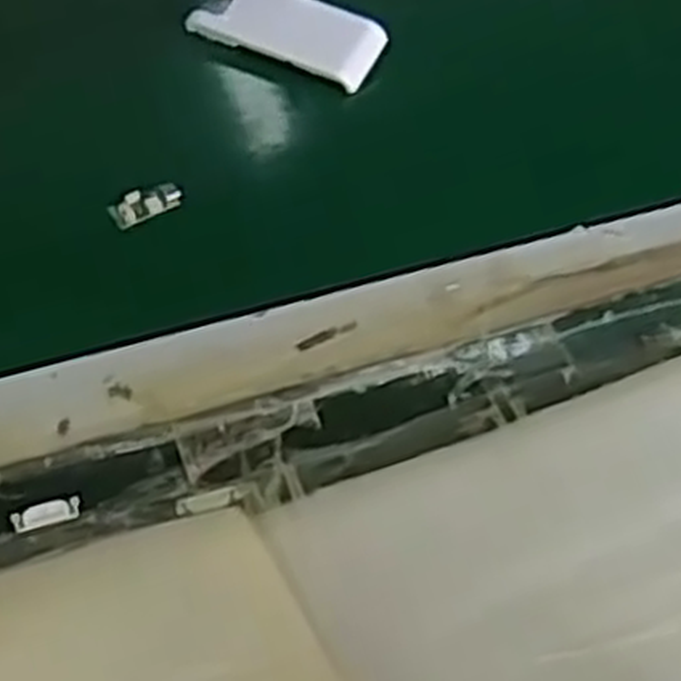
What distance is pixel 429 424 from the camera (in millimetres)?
441

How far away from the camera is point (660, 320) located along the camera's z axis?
1.560 ft

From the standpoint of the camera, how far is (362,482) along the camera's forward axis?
422 millimetres

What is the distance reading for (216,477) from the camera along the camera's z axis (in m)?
0.422

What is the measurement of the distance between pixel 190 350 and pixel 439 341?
101mm

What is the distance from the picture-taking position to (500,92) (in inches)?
29.58

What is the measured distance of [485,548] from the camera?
410 millimetres

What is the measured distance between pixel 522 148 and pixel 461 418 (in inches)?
14.08

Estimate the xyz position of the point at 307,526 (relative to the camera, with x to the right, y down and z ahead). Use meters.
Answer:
(-0.012, 0.065, 0.407)

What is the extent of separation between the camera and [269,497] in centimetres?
41.3

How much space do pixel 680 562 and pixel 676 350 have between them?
93 millimetres

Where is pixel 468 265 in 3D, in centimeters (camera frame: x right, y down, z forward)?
(5.5, -3.3, 49.1)

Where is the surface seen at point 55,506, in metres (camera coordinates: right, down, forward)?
(-0.103, 0.059, 0.413)

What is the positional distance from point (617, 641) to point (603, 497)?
0.053 metres

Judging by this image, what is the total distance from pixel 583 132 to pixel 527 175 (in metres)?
0.050

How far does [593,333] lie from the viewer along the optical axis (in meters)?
0.468

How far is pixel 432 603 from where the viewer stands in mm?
398

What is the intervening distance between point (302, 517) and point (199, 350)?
8.9 centimetres
